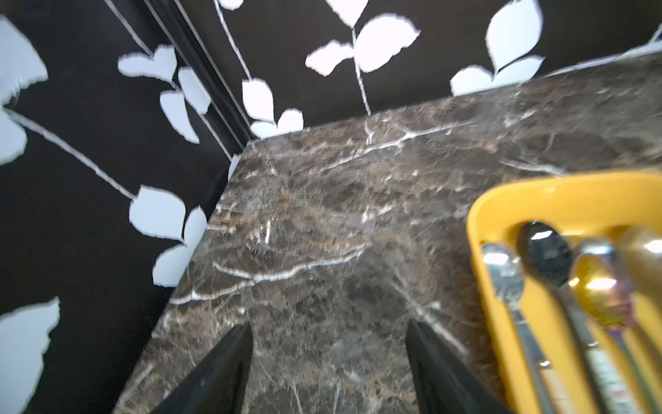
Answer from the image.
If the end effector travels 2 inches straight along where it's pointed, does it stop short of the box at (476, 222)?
yes
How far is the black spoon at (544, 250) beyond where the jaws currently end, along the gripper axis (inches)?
~4.0 inches
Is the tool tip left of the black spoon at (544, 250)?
yes
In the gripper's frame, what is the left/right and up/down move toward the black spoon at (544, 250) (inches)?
7.6 inches to the right and 1.6 inches down
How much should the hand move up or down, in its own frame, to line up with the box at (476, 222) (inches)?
0.8 inches down
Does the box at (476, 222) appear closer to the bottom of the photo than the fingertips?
no
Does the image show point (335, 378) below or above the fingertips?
below
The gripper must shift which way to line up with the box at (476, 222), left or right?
right
